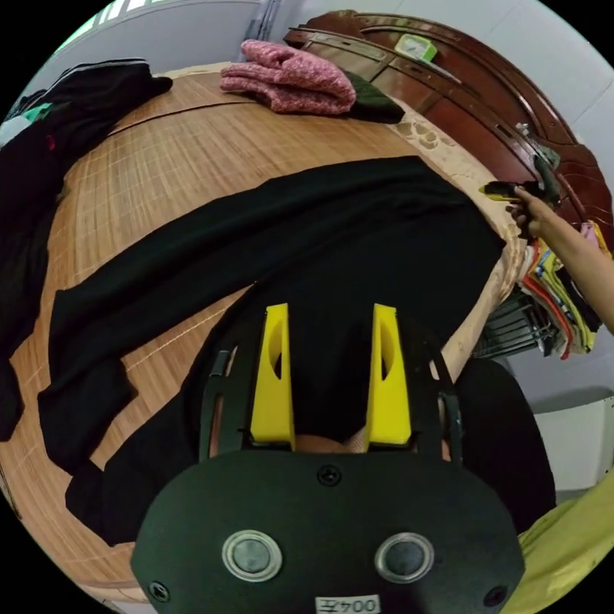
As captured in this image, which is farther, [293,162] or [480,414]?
[293,162]

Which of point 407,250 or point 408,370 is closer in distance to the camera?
point 408,370

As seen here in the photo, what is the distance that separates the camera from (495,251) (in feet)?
1.22

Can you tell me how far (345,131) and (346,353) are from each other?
0.56m

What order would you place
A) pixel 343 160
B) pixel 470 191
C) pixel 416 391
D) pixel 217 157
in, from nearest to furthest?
1. pixel 416 391
2. pixel 217 157
3. pixel 343 160
4. pixel 470 191

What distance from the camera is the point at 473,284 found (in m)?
0.29

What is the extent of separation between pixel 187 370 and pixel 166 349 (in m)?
0.03

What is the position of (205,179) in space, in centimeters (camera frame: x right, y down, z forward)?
(-14.8, -18.0, 25.2)

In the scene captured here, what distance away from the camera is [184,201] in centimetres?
22.9

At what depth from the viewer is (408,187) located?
346 mm

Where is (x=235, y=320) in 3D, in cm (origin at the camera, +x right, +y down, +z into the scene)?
(-6.5, 1.2, 18.6)

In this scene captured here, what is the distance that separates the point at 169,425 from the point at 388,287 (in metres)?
0.26

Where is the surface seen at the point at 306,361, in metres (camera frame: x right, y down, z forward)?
(-0.001, 0.048, 0.184)

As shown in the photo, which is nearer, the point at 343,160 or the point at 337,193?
the point at 337,193

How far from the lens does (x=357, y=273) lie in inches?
9.26

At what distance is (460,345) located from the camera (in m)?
0.25

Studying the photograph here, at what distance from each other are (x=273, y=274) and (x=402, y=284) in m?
0.16

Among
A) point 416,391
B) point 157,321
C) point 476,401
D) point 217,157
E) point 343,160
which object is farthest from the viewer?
point 343,160

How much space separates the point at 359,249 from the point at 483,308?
271 millimetres

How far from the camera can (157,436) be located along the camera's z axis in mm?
127

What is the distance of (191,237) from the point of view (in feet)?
0.62

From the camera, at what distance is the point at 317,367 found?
0.18 m

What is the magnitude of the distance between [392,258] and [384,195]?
0.13 metres
